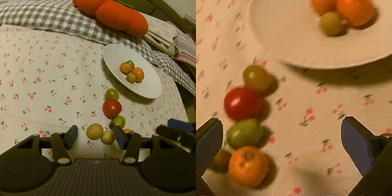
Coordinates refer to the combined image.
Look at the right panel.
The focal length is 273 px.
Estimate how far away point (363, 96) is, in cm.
24.8
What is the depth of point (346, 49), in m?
0.268
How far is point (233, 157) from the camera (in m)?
0.221
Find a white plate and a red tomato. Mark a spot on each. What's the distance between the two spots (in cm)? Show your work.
White plate: at (282, 9), depth ~ 33.3 cm
Red tomato: at (242, 103), depth ~ 25.5 cm
Difference across the image ~ 10.9 cm
Depth difference = 33.3 - 25.5 = 7.8 cm
Total distance = sqrt(difference across the image**2 + depth difference**2) = sqrt(10.9**2 + 7.8**2) = 13.4 cm
